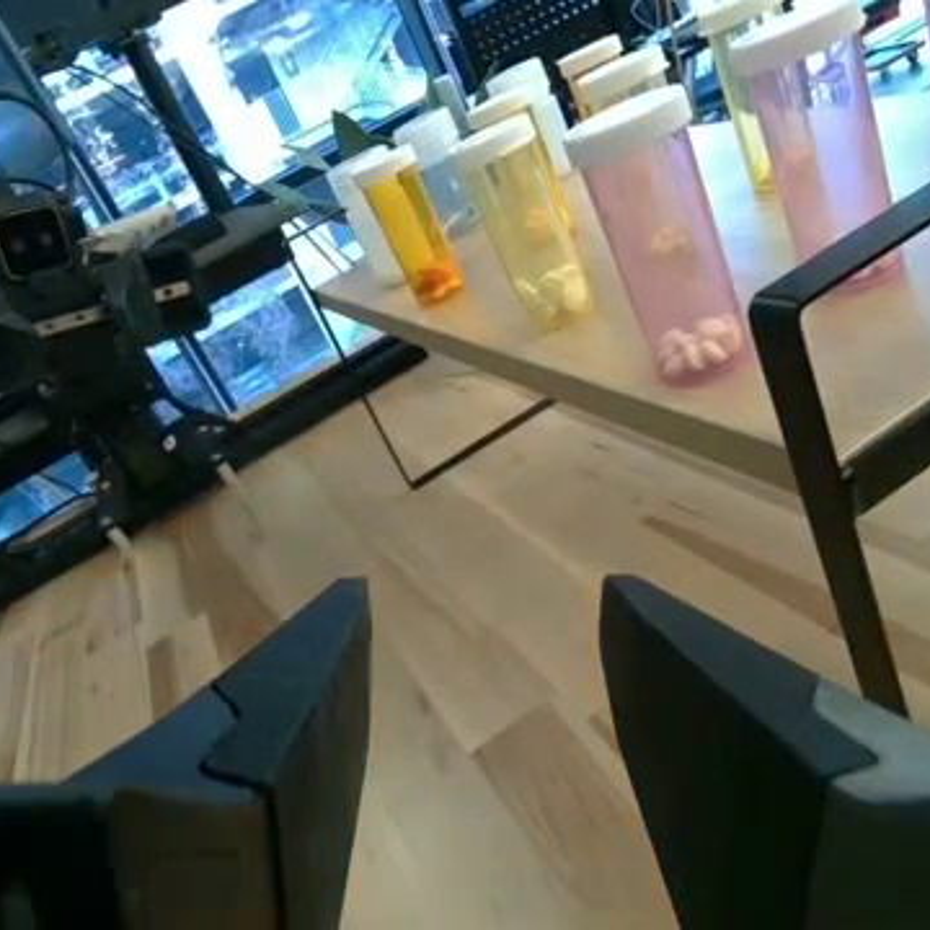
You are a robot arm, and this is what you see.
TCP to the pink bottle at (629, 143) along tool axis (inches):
4
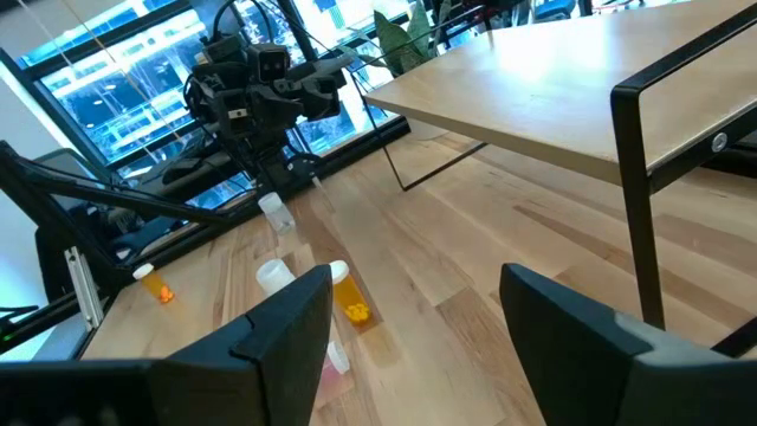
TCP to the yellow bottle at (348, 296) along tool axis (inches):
8
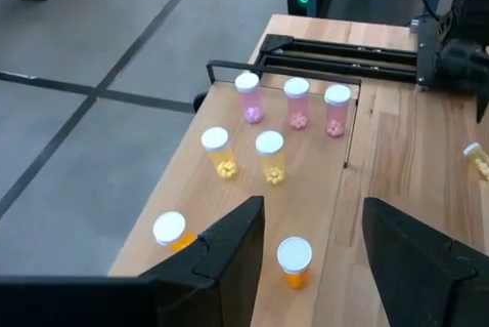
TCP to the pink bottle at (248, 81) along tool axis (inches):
11
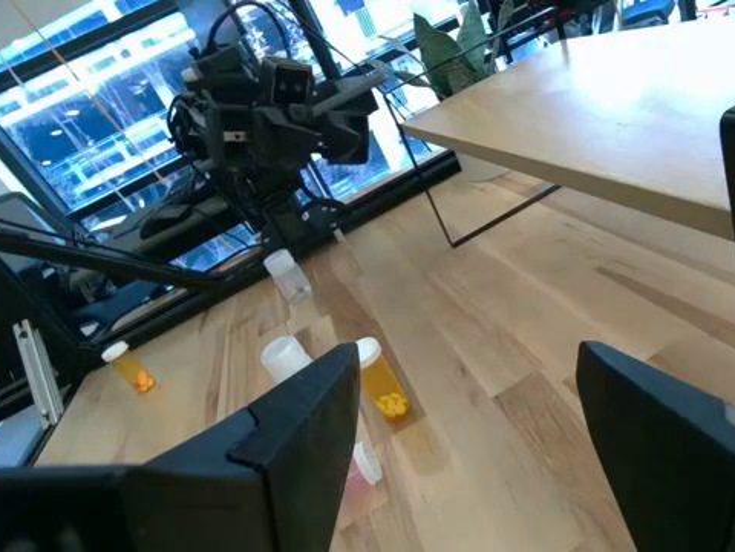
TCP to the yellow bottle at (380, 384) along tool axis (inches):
8
